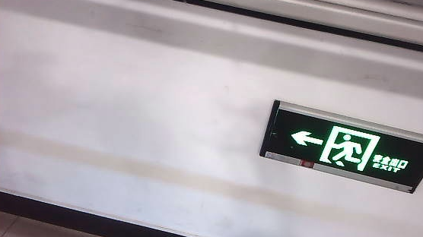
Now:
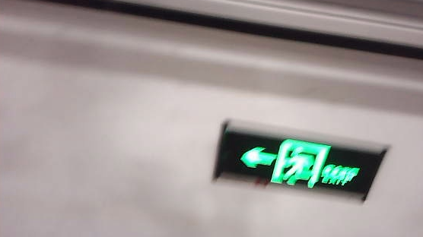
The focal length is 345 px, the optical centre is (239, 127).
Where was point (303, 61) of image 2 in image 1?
[365, 47]
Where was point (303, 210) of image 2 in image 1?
[346, 194]
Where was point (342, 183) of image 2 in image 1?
[391, 172]
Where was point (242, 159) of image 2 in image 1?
[290, 139]
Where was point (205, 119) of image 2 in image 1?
[257, 98]
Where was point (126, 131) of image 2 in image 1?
[181, 103]
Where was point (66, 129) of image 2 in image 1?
[126, 97]
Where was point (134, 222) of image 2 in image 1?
[182, 187]
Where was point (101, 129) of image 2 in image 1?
[158, 100]
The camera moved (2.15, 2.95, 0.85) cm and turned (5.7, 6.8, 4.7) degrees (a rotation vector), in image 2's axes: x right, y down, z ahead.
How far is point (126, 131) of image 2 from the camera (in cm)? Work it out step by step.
In image 1: (181, 103)
Lens distortion: small
Without the rotation = (181, 103) rotated by (-5.7, -6.8, -4.7) degrees = (138, 144)
Shift in y = 144 − 131 = 13 px
Pixels from centre = 144 − 127 = 17 px
Depth = (focal length × move down − pixels from centre × move ahead) / shift = (345 × 2.95 − 17 × 0.85) / 13 = (1017.75 − 14.45) / 13 = 1003.3 / 13 = 77.2 cm
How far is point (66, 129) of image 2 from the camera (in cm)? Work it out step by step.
In image 1: (126, 97)
Lens distortion: small
Without the rotation = (126, 97) rotated by (-5.7, -6.8, -4.7) degrees = (78, 142)
Shift in y = 142 − 129 = 13 px
Pixels from centre = 142 − 127 = 15 px
Depth = (focal length × move down − pixels from centre × move ahead) / shift = (345 × 2.95 − 15 × 0.85) / 13 = (1017.75 − 12.75) / 13 = 1005 / 13 = 77.3 cm
